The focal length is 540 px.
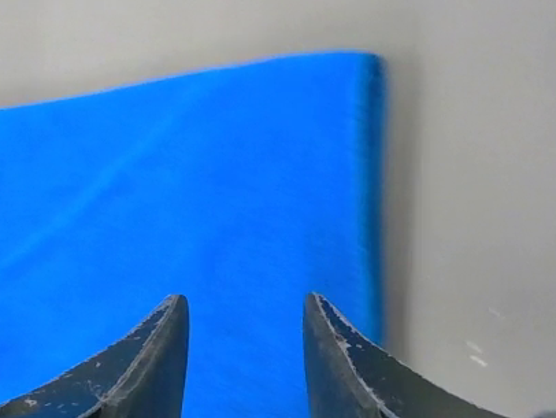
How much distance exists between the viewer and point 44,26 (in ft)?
1.012

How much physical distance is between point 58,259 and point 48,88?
0.100 meters

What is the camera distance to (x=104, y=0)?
0.969ft

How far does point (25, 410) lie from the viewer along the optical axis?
0.226 ft

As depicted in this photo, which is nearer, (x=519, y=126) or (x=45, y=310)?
(x=519, y=126)

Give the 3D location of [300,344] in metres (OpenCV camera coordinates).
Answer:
(0.009, 0.055, 0.215)

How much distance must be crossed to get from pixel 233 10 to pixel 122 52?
6.5cm

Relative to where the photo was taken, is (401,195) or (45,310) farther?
(45,310)

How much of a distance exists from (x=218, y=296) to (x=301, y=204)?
0.055 meters

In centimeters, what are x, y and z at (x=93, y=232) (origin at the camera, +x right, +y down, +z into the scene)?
(-9.2, 1.2, 26.3)

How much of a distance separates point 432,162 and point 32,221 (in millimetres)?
203

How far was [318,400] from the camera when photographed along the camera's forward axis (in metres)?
0.114

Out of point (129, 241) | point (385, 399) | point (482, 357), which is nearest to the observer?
point (385, 399)

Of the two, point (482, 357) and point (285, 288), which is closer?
point (482, 357)

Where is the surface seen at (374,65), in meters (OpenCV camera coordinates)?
(0.040, -0.059, 0.225)

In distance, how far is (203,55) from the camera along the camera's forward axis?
267 millimetres

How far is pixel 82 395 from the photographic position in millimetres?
77

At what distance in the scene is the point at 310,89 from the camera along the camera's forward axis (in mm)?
231

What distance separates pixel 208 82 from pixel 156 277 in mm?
93

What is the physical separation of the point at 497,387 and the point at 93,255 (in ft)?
0.619

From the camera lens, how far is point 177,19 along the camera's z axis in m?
0.276

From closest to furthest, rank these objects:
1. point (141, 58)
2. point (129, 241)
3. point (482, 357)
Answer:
1. point (482, 357)
2. point (129, 241)
3. point (141, 58)

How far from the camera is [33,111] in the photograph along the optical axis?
288mm
